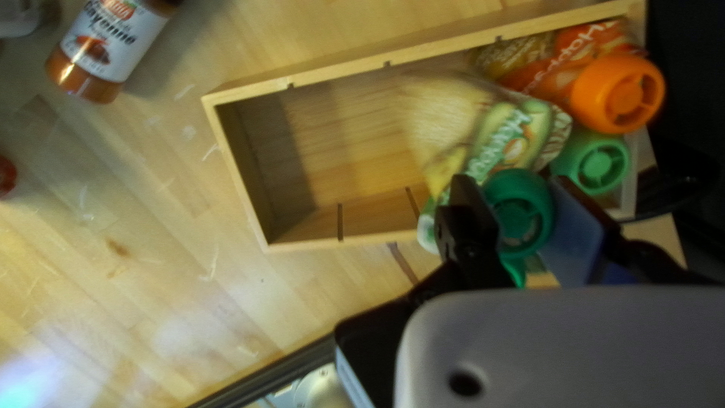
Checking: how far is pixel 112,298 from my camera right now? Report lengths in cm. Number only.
39.4
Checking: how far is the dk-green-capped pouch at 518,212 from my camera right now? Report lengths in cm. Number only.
14.7
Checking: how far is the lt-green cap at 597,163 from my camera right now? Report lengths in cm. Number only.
20.0
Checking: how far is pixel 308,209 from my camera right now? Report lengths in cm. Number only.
35.0
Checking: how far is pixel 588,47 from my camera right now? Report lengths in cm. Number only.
20.0
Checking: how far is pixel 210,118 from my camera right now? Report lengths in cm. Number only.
27.0
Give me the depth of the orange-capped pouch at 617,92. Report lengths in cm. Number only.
17.5
